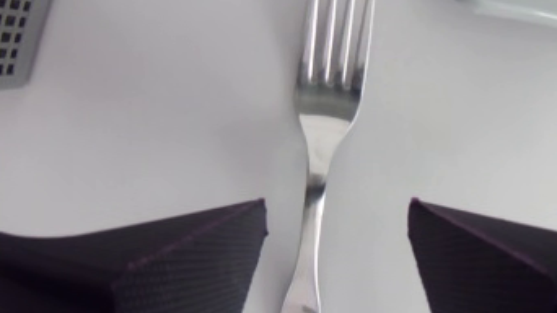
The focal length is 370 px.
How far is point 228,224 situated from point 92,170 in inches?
3.76

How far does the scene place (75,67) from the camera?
0.144 m

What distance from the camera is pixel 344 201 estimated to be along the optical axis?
13.9cm

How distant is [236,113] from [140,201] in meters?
0.060

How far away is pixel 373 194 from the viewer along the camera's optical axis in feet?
0.449

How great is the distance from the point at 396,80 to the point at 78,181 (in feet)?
0.480

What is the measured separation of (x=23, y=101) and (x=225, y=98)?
0.112 meters

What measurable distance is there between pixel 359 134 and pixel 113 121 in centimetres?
10.1

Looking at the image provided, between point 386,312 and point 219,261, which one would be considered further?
point 386,312

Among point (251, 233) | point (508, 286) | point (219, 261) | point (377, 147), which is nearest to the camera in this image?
point (508, 286)

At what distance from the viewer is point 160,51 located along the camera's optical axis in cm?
13.6

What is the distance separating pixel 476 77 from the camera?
0.120 metres

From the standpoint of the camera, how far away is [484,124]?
124 mm

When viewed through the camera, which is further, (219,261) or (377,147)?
(377,147)

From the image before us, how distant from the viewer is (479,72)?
0.392 feet

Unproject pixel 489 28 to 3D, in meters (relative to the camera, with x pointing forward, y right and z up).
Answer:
(0.115, 0.077, 0.047)

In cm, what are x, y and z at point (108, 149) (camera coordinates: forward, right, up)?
(15.0, -7.5, 0.1)

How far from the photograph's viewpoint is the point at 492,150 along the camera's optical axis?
0.412 feet

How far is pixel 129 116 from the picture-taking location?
0.145 metres

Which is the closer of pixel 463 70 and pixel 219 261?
pixel 219 261

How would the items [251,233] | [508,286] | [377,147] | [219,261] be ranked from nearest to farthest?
[508,286]
[219,261]
[251,233]
[377,147]

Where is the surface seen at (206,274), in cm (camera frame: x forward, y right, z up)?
(8.2, -1.7, -2.7)

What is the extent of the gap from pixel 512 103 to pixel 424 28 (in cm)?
4.6
